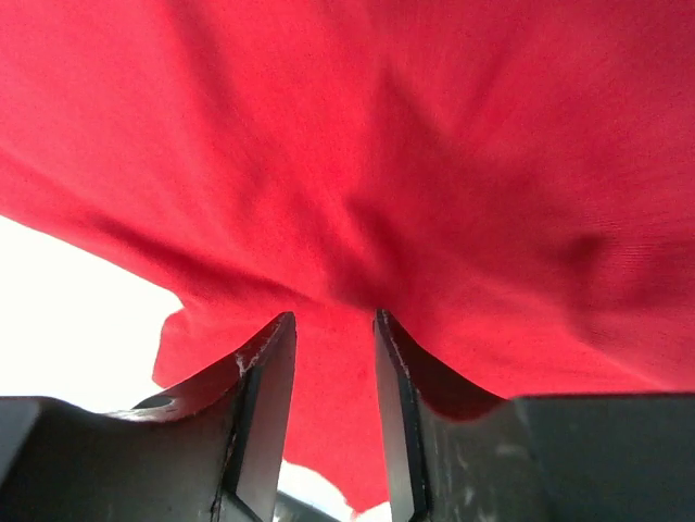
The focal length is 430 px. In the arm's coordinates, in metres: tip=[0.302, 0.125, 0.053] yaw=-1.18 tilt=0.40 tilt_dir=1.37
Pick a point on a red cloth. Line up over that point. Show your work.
Red cloth: at (469, 168)
Going straight down, the gripper lands at: (355, 280)
Error right in the image ≈ 0.036 m
Error up in the image ≈ 0.051 m
Image right, in the arm's axes = (cos(yaw), sin(yaw)) = (cos(-1.18), sin(-1.18)) = (0.381, -0.925)
Image up, in the arm's axes = (-sin(yaw), cos(yaw)) = (0.925, 0.381)
Move = error right × image right + error up × image up = 0.036 × (0.381, -0.925) + 0.051 × (0.925, 0.381) = (0.061, -0.014) m
Goal = tip + move = (0.302, 0.125) + (0.061, -0.014) = (0.363, 0.111) m
Length of the move = √(0.061² + (-0.014)²) = 0.063 m
Lined up before the move (within 0.02 m)? 0.063 ≥ 0.02, so no
